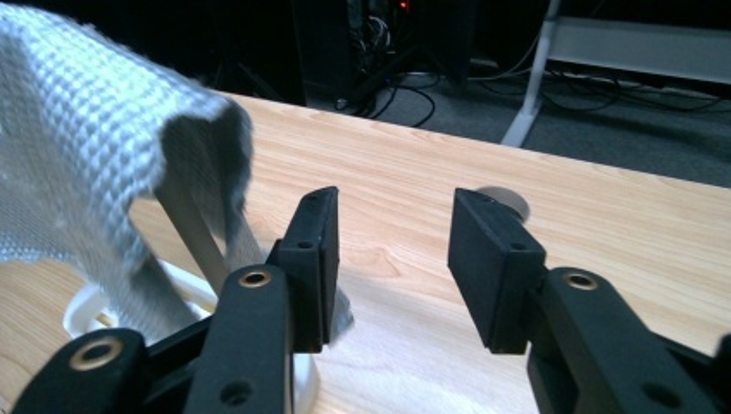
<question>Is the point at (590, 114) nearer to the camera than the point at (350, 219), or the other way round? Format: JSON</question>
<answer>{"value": "point at (350, 219)"}</answer>
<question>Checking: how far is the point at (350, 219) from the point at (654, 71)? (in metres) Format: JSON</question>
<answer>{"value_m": 1.402}</answer>
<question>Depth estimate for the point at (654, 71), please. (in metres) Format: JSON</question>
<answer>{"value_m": 1.216}</answer>
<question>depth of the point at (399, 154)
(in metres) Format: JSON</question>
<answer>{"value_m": 0.356}</answer>
